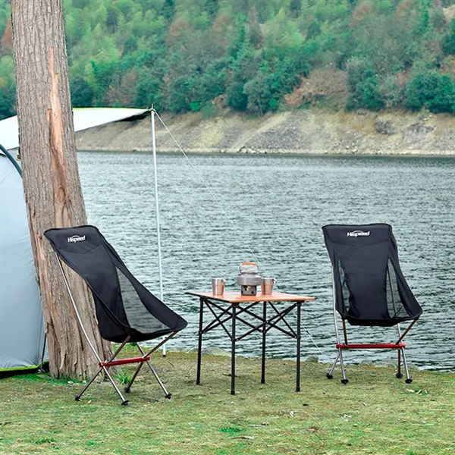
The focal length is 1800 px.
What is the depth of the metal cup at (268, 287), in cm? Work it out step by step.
Edge pixels: (268, 277), (268, 295)
Physical size ≈ 10.7 cm
Apparent size = 295 - 277 = 18 px
Depth = focal length × physical size / apparent size = 1800 × 10.7 / 18 = 1070.0 cm
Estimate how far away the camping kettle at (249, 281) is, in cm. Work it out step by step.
Edge pixels: (248, 262), (248, 295)
Physical size ≈ 20.2 cm
Apparent size = 295 - 262 = 33 px
Depth = focal length × physical size / apparent size = 1800 × 20.2 / 33 = 1101.8 cm
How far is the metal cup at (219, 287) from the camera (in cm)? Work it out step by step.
Edge pixels: (218, 277), (218, 296)
Physical size ≈ 11.5 cm
Apparent size = 296 - 277 = 19 px
Depth = focal length × physical size / apparent size = 1800 × 11.5 / 19 = 1089.5 cm
